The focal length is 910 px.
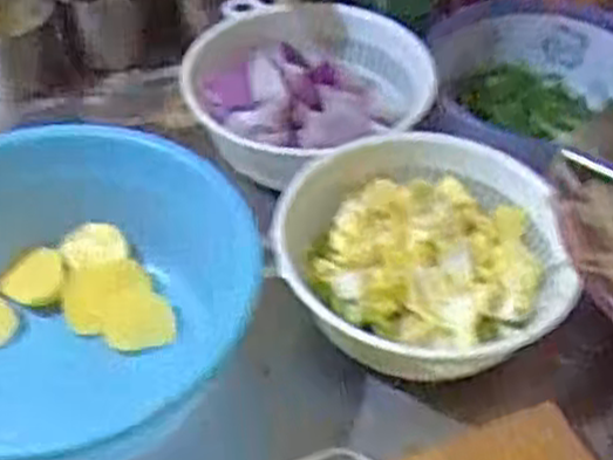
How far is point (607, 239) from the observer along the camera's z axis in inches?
25.62

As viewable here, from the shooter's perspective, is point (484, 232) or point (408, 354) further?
point (484, 232)

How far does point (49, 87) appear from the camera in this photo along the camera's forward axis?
1.15 metres

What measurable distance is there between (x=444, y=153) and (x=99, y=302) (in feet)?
1.01

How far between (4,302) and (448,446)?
0.37m

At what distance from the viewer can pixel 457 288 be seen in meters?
0.68

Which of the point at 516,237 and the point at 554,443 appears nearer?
the point at 554,443

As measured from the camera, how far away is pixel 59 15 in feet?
3.31

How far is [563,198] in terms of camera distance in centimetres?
66.6

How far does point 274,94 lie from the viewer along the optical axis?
2.717 ft

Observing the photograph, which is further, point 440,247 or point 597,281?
point 440,247

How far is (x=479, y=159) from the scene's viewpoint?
2.373 feet

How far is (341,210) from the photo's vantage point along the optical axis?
72.2cm

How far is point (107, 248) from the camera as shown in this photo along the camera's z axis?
743mm

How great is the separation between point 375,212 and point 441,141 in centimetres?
7.8

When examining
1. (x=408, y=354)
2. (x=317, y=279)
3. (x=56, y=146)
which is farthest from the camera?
(x=56, y=146)

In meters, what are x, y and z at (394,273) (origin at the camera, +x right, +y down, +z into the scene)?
(0.065, 0.032, 0.678)

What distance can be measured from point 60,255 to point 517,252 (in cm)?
37.1

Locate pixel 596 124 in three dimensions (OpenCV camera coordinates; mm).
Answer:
(229, -84, 725)

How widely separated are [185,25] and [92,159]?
34.6 centimetres

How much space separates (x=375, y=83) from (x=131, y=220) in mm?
253

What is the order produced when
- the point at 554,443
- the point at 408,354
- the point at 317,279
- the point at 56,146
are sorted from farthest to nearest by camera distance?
the point at 56,146
the point at 317,279
the point at 408,354
the point at 554,443

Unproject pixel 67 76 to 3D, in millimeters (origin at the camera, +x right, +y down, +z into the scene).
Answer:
(-286, -184, 1085)
